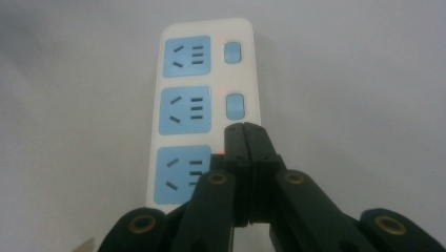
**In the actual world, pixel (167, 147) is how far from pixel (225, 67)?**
Around 6.7 centimetres

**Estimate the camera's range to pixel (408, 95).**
Around 16.8 centimetres

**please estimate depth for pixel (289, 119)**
Around 17.1 centimetres

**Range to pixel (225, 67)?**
Around 15.8 centimetres

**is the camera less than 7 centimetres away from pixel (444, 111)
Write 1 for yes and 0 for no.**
0

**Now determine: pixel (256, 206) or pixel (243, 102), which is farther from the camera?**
Pixel (243, 102)

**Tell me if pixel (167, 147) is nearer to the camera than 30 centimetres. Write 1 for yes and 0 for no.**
1

